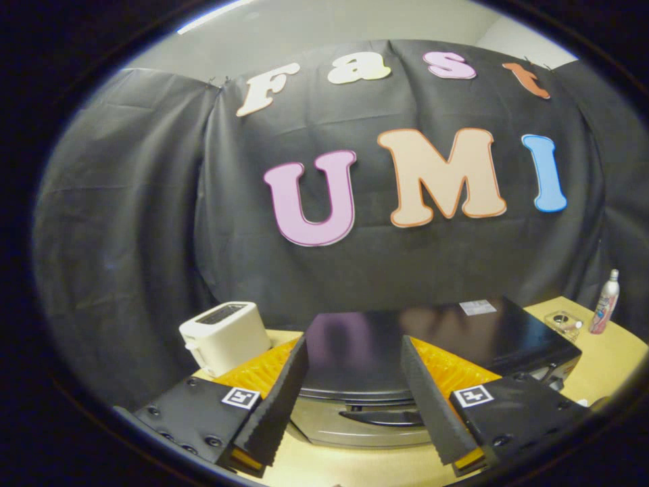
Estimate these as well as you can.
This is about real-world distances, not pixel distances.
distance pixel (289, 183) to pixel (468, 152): 554 mm.
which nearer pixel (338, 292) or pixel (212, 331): Pixel (212, 331).
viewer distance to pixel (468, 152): 496 mm.
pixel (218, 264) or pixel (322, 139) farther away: Pixel (218, 264).
